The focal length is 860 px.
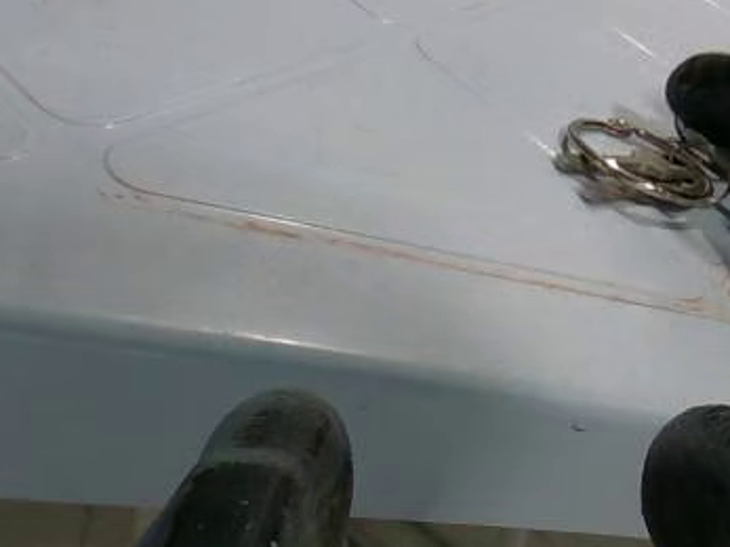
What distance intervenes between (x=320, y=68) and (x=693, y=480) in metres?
0.160

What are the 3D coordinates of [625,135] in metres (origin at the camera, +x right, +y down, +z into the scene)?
(0.077, -0.040, 0.246)

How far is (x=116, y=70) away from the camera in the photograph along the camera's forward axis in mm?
190

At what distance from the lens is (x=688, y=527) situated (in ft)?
0.285

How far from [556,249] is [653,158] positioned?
6.5 cm

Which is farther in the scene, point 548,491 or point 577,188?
point 577,188

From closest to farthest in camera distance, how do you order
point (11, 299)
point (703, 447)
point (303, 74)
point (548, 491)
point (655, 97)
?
point (703, 447) → point (11, 299) → point (548, 491) → point (303, 74) → point (655, 97)

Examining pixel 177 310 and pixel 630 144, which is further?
pixel 630 144

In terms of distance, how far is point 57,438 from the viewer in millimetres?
142

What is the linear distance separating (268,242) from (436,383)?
4.1cm

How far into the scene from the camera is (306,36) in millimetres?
233

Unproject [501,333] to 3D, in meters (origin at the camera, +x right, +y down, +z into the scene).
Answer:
(0.027, 0.012, 0.162)

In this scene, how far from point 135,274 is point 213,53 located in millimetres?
84

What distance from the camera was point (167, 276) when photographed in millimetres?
146

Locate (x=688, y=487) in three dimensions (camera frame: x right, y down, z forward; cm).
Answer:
(3.6, 2.4, 8.8)

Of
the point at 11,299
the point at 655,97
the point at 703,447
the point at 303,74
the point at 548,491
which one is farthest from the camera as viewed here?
the point at 655,97

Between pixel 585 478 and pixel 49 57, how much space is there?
142 millimetres

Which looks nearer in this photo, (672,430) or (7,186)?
(672,430)

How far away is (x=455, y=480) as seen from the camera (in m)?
0.161

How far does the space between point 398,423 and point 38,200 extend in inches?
2.87

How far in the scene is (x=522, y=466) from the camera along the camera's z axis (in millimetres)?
162

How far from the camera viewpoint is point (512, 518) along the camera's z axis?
17.1 centimetres

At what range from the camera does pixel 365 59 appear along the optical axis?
0.233 metres
